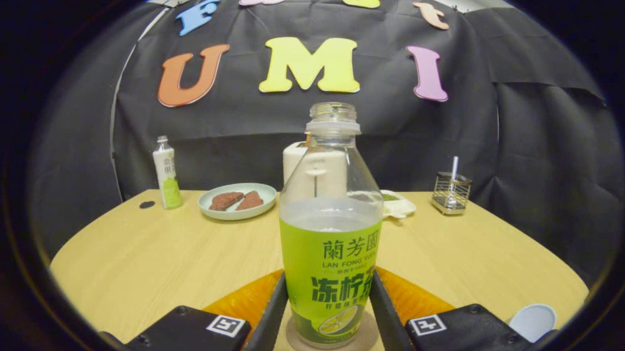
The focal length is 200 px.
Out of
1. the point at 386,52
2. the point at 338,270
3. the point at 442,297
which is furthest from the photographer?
the point at 386,52

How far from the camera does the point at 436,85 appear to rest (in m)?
0.573

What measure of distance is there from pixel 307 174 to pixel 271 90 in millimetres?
594

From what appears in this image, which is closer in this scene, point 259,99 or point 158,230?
point 158,230

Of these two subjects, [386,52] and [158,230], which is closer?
[158,230]

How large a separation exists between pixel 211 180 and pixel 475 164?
1.021 m

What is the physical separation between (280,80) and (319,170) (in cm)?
60.8

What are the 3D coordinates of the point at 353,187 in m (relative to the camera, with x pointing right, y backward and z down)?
(0.021, -0.103, 0.007)

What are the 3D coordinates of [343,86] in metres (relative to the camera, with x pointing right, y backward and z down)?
(0.096, -0.591, -0.337)

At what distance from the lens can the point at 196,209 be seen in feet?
1.478

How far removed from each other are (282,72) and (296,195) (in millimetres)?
633

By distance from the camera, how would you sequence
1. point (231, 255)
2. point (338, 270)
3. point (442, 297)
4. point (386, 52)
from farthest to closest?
point (386, 52) → point (231, 255) → point (442, 297) → point (338, 270)

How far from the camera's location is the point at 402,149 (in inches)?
24.65

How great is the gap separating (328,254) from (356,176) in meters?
0.050

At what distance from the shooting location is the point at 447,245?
0.270 meters

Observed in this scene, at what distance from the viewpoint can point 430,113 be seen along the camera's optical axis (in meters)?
0.599

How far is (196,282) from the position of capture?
18.8 centimetres

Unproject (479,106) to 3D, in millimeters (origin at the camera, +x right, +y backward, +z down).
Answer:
(691, -574, -364)

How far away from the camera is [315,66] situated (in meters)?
0.577

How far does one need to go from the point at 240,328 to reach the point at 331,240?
0.223 ft

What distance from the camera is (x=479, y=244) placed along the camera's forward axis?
25.3 centimetres

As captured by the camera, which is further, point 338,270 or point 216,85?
point 216,85

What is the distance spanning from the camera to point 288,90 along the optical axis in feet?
1.944
